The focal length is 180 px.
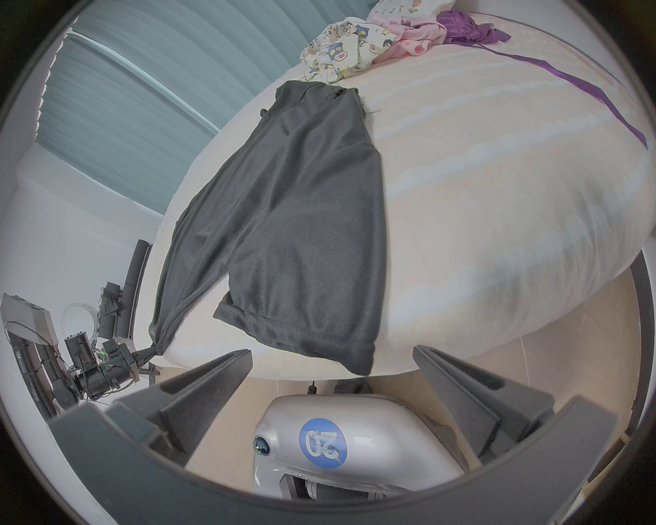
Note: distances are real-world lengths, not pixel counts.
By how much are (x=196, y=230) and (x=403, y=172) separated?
37.4cm

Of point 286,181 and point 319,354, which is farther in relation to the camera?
point 286,181

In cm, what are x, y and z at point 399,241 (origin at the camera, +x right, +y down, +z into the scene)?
(4.4, -1.3, 10.4)

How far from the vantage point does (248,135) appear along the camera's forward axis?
391mm

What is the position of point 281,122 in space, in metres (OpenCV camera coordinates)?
(-0.086, -0.259, 0.270)

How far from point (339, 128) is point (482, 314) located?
8.51 inches

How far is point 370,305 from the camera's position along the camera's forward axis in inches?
3.91

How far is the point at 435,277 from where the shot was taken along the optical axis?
8.8cm

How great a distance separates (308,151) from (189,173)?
1.312m

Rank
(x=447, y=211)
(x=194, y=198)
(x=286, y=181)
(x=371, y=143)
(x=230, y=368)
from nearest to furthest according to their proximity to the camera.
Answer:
(x=230, y=368) → (x=447, y=211) → (x=371, y=143) → (x=286, y=181) → (x=194, y=198)

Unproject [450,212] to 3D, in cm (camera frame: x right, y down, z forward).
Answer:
(7.5, -3.1, 9.2)

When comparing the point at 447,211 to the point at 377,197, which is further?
the point at 377,197

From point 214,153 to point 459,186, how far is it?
0.871 m

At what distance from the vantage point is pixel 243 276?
0.156 m

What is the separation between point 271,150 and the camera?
0.789 ft

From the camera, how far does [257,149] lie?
10.91 inches

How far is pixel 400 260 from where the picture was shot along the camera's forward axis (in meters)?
0.101

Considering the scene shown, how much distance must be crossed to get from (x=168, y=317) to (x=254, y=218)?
28.0 centimetres

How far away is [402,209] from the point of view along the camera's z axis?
0.359 ft

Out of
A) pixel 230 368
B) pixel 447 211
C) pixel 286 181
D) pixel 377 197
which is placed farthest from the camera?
pixel 286 181

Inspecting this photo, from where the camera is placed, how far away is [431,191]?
0.336 ft

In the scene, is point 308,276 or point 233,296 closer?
point 308,276

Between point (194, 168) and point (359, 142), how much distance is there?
1208mm
